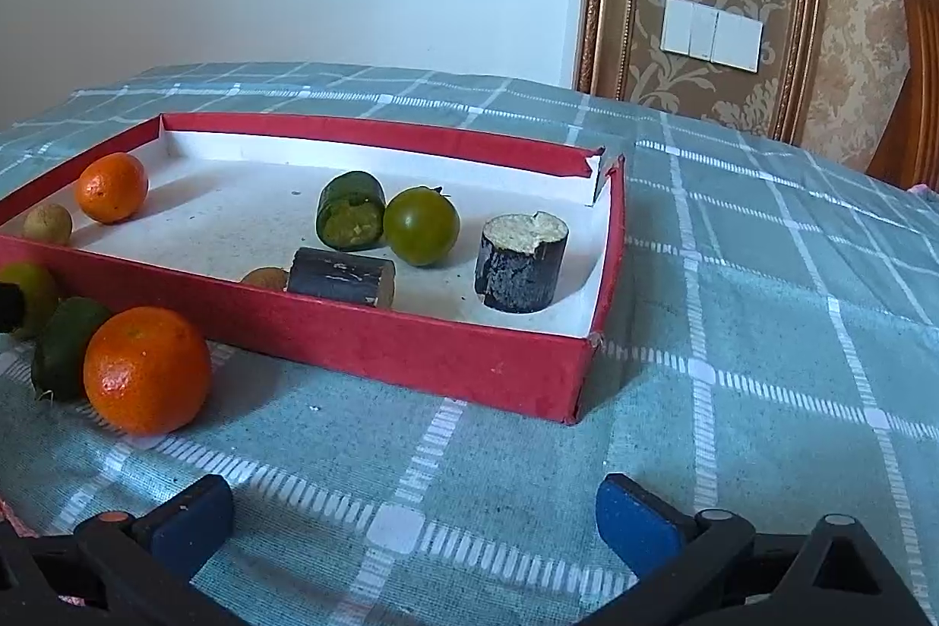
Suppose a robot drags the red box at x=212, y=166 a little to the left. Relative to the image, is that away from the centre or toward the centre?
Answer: away from the centre
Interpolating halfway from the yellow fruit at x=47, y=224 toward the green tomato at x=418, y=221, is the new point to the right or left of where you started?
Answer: right
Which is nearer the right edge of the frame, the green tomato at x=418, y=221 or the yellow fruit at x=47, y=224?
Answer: the green tomato
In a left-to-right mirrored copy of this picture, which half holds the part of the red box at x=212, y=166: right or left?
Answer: right
